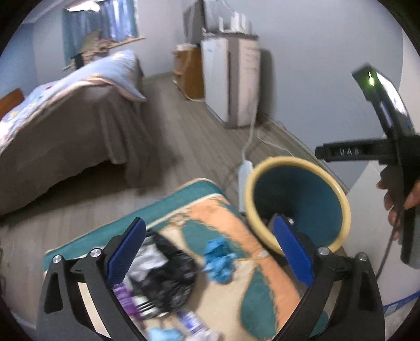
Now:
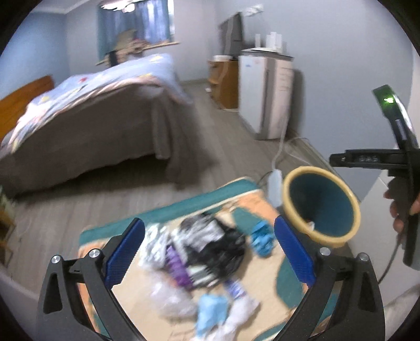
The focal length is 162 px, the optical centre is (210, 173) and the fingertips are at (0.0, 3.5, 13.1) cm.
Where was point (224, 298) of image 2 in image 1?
[178, 331]
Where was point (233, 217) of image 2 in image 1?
[183, 234]
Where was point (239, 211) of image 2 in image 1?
[191, 225]
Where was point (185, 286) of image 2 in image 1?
[136, 316]
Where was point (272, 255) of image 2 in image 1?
[234, 279]
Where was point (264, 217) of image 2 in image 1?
[223, 231]
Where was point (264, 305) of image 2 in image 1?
[228, 338]
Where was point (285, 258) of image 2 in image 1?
[251, 282]
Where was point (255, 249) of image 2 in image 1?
[209, 274]
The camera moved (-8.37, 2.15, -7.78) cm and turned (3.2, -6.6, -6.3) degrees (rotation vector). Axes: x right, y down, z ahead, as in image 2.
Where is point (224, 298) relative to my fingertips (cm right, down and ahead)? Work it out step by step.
Match in image 1: (178, 331)
Lens distortion: too large to triangulate
Depth ≈ 21.1 cm
Right of the camera ≈ 2.3 cm
Down from the camera ≈ 21.0 cm
From the fingertips = (right, down, depth) − fingertips = (2.3, 21.0, 21.1) − (0.0, 3.5, 13.1) = (2.3, 17.5, 8.0) cm
If I closed now, would that point be between the fingertips? no
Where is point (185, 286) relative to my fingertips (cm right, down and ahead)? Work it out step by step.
Match in image 1: (136, 316)
Lens distortion: too large to triangulate
Depth ≈ 24.6 cm
Right of the camera ≈ -4.6 cm
Down from the camera ≈ 21.3 cm
From the fingertips = (right, down, depth) − fingertips = (-4.6, 21.3, 24.6) − (0.0, 3.5, 13.1) = (-4.6, 17.8, 11.5) cm
If I closed now, would that point be between the fingertips? no
